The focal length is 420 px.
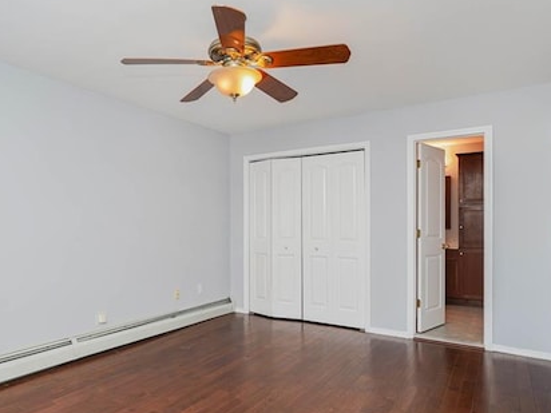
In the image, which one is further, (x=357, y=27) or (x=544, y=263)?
(x=544, y=263)

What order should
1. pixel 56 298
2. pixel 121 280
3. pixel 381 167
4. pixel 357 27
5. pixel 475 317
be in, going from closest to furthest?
pixel 357 27 < pixel 56 298 < pixel 121 280 < pixel 381 167 < pixel 475 317

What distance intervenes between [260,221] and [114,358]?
106 inches

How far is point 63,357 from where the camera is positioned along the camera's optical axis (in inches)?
135

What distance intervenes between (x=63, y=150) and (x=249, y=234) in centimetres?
283

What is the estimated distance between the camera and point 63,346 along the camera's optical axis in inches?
136

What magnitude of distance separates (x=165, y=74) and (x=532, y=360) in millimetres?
4119

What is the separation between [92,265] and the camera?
3828mm

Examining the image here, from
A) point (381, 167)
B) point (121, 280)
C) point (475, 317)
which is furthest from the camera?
point (475, 317)

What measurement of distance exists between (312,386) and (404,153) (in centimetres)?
273

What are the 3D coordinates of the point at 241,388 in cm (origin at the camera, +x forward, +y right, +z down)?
(311, -27, 137)

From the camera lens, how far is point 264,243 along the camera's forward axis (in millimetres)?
5675

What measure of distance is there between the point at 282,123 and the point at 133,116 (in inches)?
74.1

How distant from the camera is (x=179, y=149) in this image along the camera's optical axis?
16.4 feet

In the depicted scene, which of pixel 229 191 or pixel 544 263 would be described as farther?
pixel 229 191

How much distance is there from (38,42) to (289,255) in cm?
371

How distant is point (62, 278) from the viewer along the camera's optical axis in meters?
3.52

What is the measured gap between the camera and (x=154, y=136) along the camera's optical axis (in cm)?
461

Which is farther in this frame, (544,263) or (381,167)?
(381,167)

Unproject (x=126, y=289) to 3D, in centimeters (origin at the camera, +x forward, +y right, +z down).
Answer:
(418, -156, 86)

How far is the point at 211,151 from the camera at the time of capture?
219 inches

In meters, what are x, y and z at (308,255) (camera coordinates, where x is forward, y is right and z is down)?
(5.37, 0.39, 0.63)

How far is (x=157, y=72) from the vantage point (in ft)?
11.3
